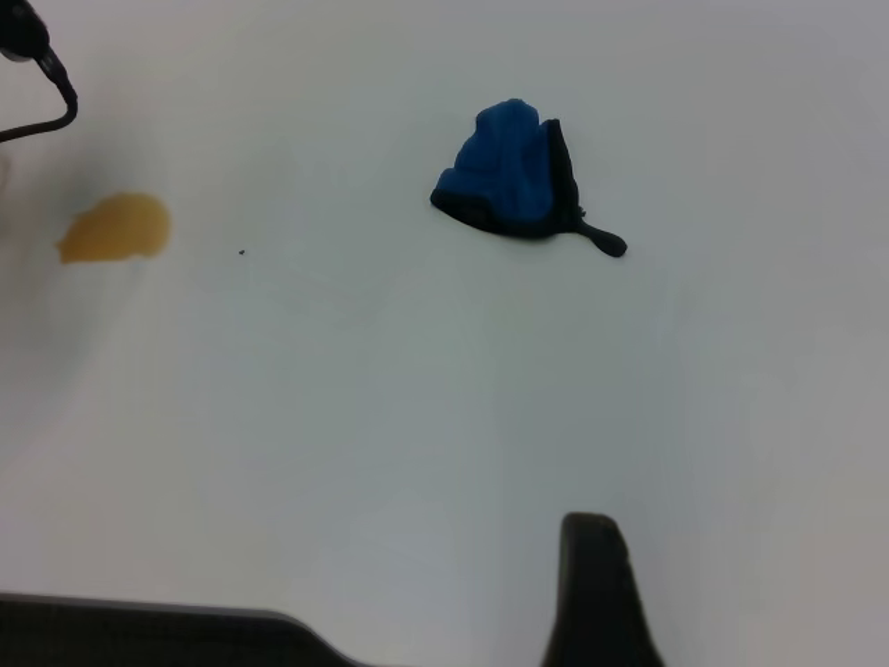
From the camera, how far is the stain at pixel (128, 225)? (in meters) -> 0.612 m
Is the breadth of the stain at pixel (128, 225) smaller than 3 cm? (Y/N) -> N
